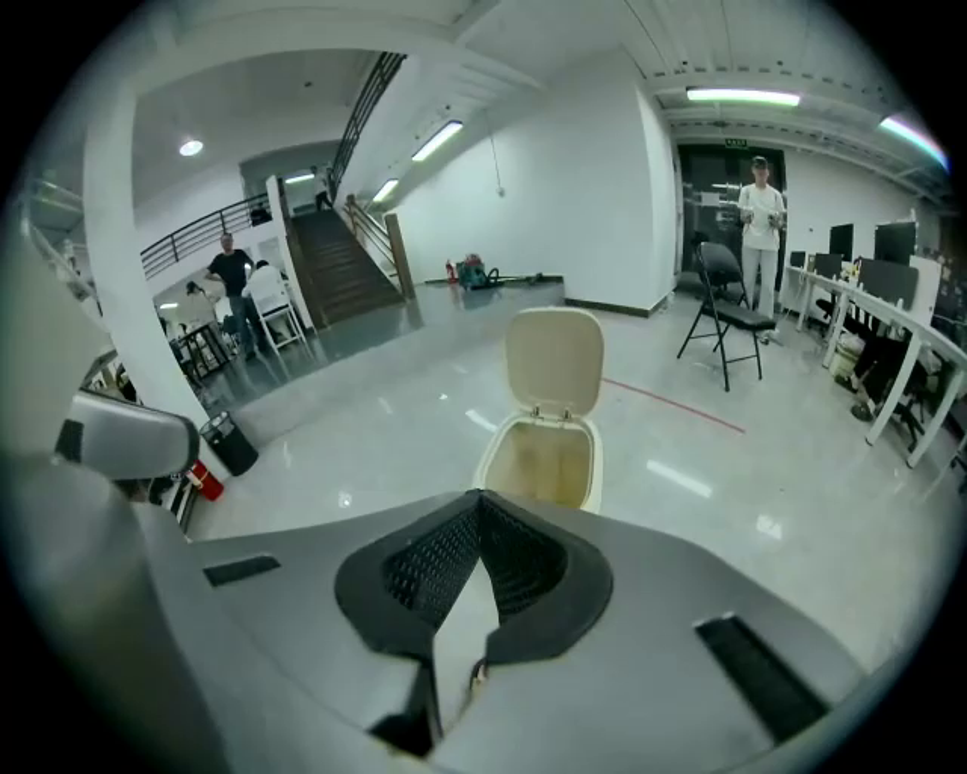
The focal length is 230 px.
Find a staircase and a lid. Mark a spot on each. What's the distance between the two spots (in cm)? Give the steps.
Staircase: at (351, 286), depth ≈ 299.0 cm
Lid: at (555, 348), depth ≈ 39.9 cm
Gap across the image ≈ 252.0 cm
Depth gap = 299.0 - 39.9 = 259.1 cm
Straight-line distance = sqrt(gap across the image^2 + depth gap^2) = sqrt(252.0^2 + 259.1^2) = 361.4 cm
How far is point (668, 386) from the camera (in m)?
1.062
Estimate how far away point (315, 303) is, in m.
2.460
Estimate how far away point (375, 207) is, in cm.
452.6
